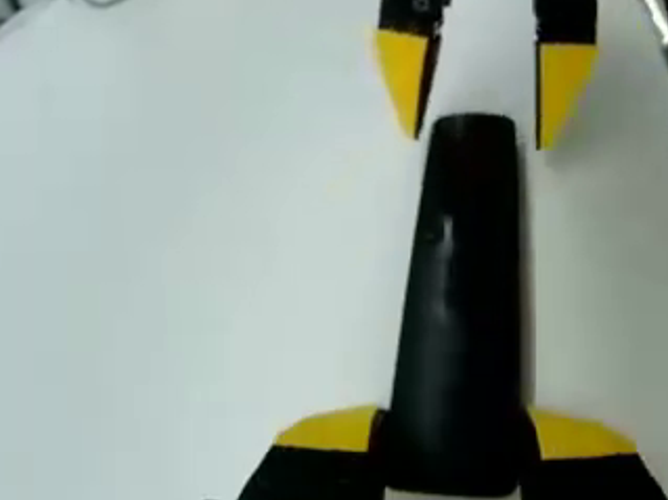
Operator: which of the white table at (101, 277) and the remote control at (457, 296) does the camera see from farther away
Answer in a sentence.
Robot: Between the white table at (101, 277) and the remote control at (457, 296), the greater distance from the camera belongs to the white table.
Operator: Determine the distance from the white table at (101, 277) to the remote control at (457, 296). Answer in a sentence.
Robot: The Euclidean distance from the white table at (101, 277) to the remote control at (457, 296) measures 169 millimeters.
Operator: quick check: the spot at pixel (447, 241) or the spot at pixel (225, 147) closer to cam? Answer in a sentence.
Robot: Weighing the spot at pixel (447, 241) against the spot at pixel (225, 147) for camera distance, the nearer is the spot at pixel (447, 241).
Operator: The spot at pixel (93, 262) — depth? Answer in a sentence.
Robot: The spot at pixel (93, 262) has a depth from the camera of 206 millimeters.
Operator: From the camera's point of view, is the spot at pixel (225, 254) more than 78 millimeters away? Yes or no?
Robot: yes
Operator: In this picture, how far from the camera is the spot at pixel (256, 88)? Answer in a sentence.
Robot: The spot at pixel (256, 88) appears at a camera distance of 257 millimeters.
